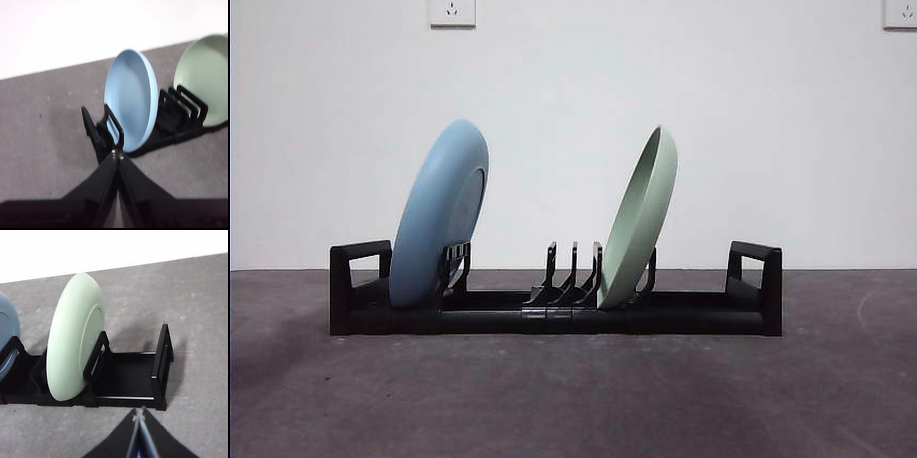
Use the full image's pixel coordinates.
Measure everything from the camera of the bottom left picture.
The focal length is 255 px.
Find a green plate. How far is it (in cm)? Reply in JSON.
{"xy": [74, 338], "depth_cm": 32.4}
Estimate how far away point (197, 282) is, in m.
0.63
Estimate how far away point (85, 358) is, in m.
0.38
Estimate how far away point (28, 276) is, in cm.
89.6
